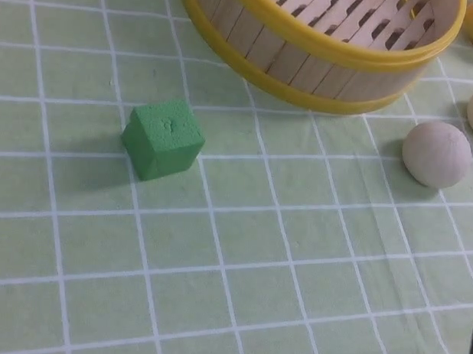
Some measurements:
Operator: Compared with the left side of the image, does the right side show less or more of the green cube at (161, 134)?
Robot: less
Operator: Should someone behind the camera, looking the same way, grab the green cube at (161, 134) with their left or right hand to avoid reaching across their body?
Robot: left
